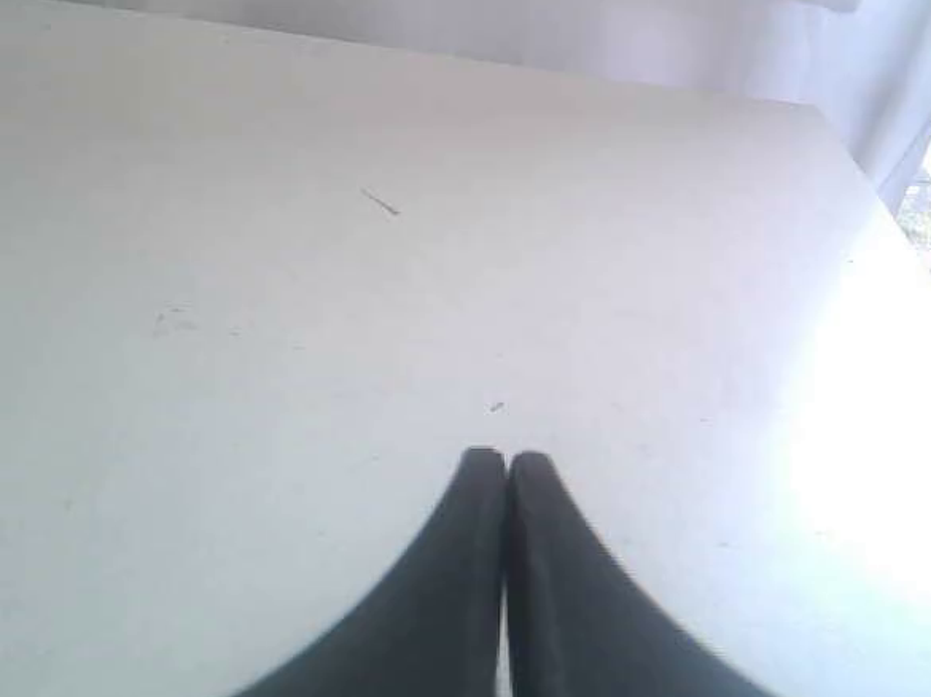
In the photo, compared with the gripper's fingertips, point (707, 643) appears lower.
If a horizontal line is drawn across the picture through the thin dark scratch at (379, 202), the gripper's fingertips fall below it.
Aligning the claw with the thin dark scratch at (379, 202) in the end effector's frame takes 71 millimetres to the left and 43 millimetres down.
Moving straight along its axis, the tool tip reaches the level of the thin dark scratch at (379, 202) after 352 millimetres.
